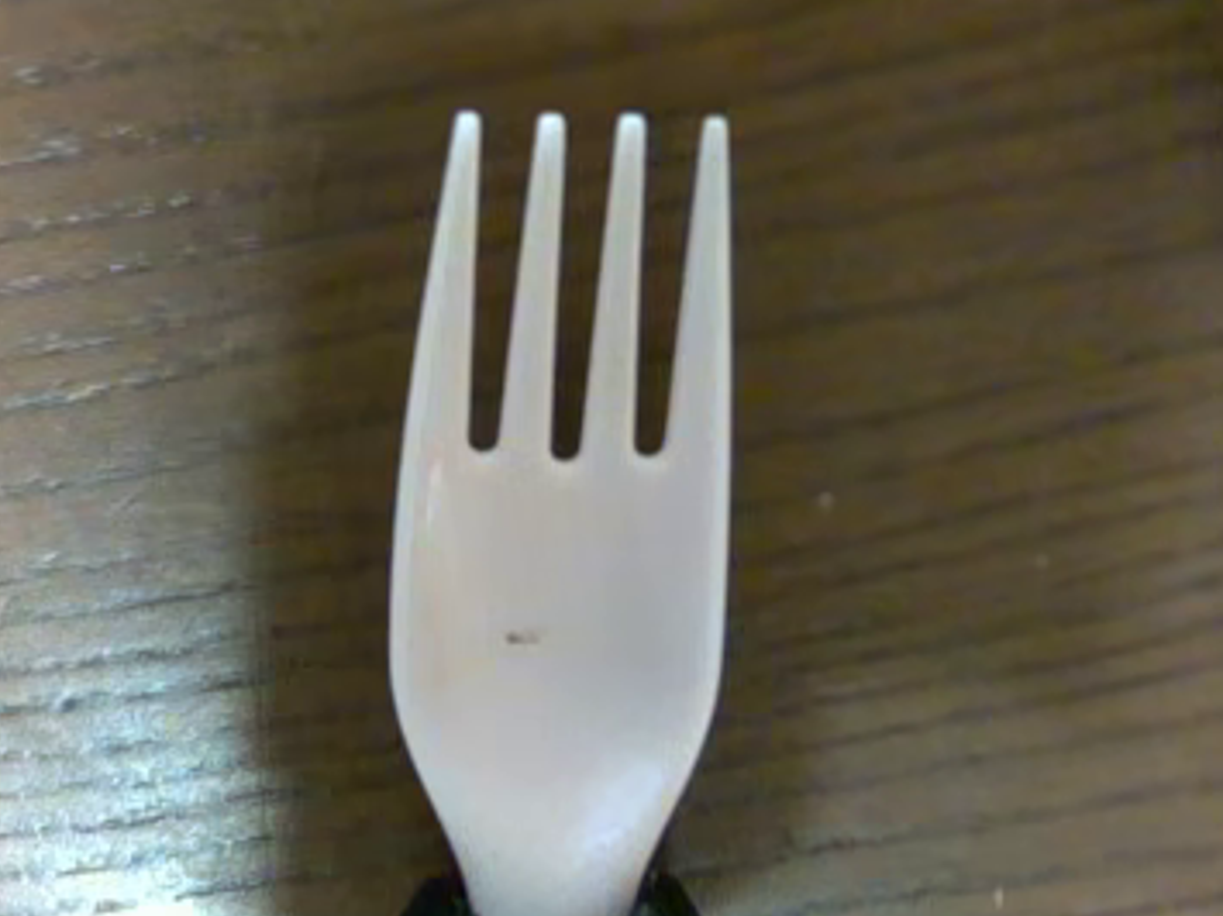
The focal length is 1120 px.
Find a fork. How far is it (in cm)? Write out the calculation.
Position in the image: (556, 549)
Endpoints: (389, 639), (720, 651)
Span in pixels = √((720 - 389)² + (651 - 639)²) = 331 px
Real span ≈ 2.6 cm
Distance = focal length · real span / span in pixels = 1120 · 2.6 / 331 = 8.8 cm
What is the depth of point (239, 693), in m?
0.092
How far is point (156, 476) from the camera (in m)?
0.088
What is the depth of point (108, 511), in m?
0.088
